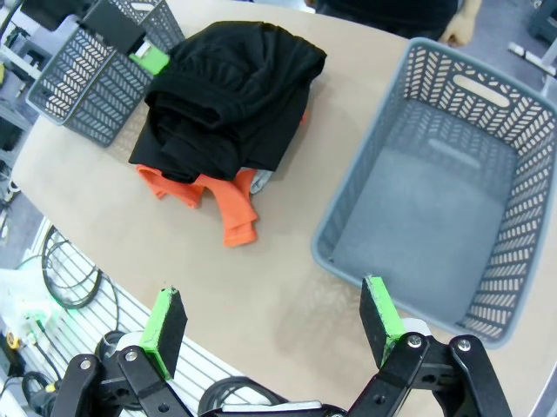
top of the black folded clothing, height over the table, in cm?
It reaches 15 centimeters.
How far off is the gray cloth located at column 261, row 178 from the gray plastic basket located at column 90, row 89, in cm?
About 32 centimeters apart.
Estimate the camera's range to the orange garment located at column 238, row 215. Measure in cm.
It's 42 centimeters away.
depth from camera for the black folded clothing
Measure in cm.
About 35 centimeters from the camera.
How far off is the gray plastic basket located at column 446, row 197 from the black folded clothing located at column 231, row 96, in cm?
That's roughly 31 centimeters.
